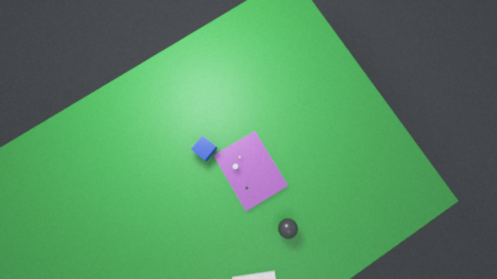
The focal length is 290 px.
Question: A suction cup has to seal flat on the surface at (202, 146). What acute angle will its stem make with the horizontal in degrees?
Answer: 90°

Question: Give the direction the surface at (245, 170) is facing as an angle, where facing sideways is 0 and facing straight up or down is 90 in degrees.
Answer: 90°

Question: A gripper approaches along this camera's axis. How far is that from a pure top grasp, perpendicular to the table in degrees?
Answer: 8°

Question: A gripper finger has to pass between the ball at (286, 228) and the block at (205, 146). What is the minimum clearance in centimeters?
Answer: 27.5 cm

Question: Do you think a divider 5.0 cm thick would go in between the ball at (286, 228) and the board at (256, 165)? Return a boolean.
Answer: true

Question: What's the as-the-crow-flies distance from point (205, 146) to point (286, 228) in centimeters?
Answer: 32.1 cm

